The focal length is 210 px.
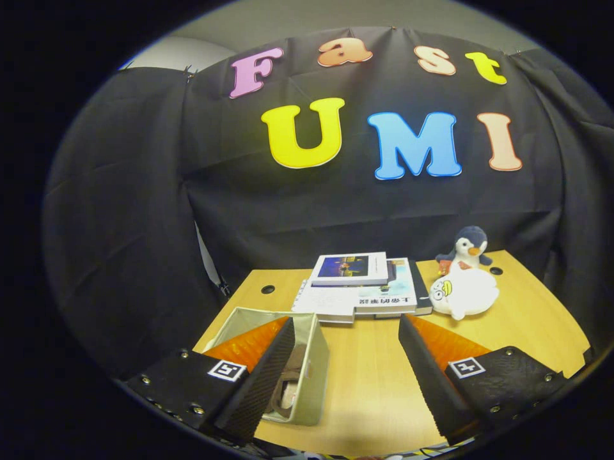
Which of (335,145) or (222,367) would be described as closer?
(222,367)

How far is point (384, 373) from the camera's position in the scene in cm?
33.0

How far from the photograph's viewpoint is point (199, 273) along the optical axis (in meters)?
0.949

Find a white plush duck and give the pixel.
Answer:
(464,292)

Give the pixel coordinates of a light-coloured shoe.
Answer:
(288, 391)

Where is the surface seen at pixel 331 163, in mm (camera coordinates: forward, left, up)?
(774, -87, 298)

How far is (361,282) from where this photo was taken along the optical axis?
1.849 feet

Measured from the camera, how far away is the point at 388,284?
0.545 m

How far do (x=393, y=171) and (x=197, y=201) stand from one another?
0.926 metres

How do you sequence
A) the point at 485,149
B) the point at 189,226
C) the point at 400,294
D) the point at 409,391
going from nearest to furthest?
the point at 409,391
the point at 400,294
the point at 485,149
the point at 189,226

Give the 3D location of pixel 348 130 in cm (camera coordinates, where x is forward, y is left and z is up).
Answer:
(71.2, -13.9, 44.4)

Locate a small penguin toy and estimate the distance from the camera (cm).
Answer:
(468, 246), 47.0 cm

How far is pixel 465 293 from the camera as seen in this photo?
39.3 cm

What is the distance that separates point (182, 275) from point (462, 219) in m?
1.280

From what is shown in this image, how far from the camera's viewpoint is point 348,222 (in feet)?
2.748

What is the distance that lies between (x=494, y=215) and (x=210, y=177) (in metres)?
1.308

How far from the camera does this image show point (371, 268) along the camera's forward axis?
0.601 meters

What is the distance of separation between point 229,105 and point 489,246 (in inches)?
55.88

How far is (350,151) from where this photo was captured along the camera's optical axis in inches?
29.15

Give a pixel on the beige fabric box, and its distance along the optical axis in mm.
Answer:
(316, 377), 289 mm

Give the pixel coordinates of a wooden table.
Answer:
(373, 383)
